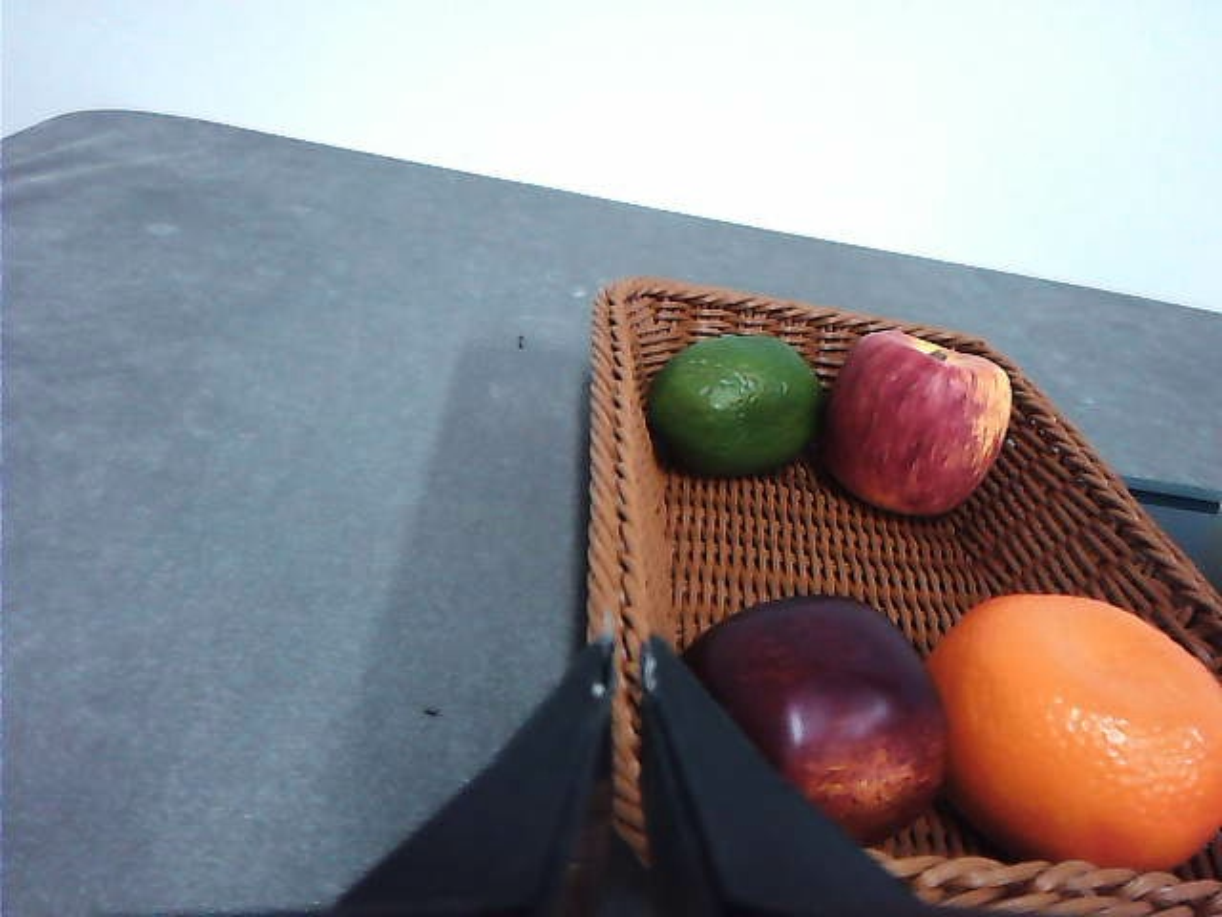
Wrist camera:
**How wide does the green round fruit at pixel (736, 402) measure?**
0.073 meters, roughly.

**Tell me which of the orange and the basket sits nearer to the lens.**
The orange is nearer.

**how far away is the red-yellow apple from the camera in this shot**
Approximately 0.332 meters.

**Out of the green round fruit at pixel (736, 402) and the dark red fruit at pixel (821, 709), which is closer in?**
I'd say the dark red fruit.

